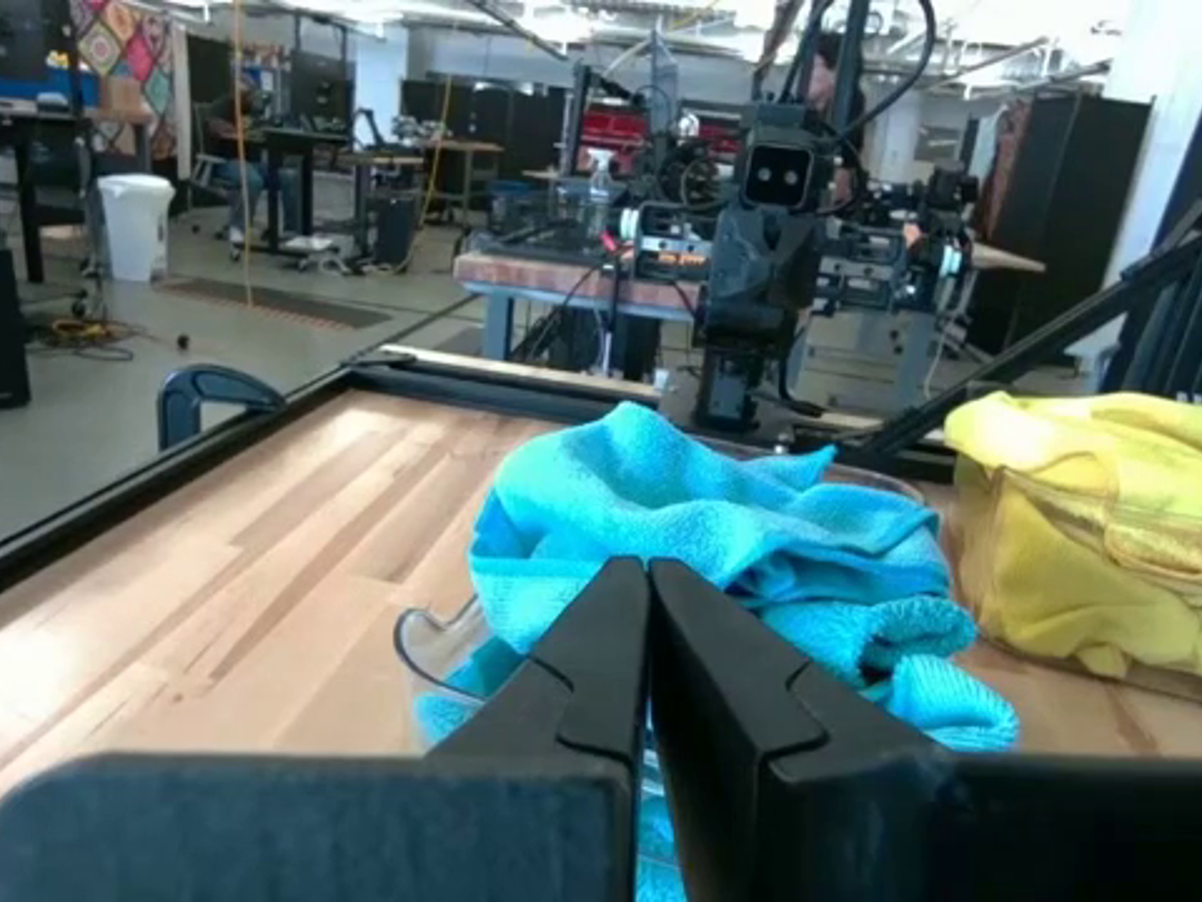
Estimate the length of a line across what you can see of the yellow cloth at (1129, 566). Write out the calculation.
True size ≈ 15.5 cm
Endpoints: (1129, 394), (1129, 662)
Size in the image = 662 - 394 = 268 px
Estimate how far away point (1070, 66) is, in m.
4.034
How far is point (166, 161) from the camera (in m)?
4.454
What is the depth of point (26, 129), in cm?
360.8
